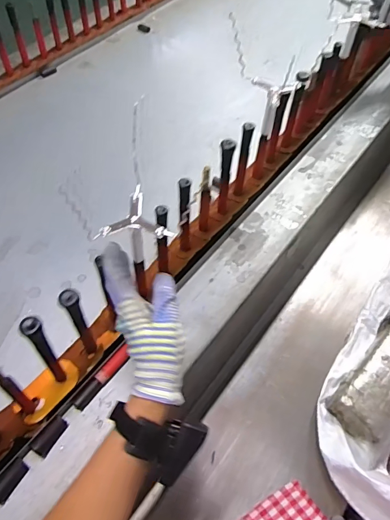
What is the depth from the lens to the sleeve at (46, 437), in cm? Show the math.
Edges: (62, 417), (35, 453)
Actual size parallel to the image plane ≈ 5.6 cm
Size in pixels = √((62 − 35)² + (453 − 417)²) = 45 px
Focal length ≈ 410 px
Depth = focal length × actual size ÷ size in pixels = 410 × 5.6 ÷ 45 = 51.0 cm
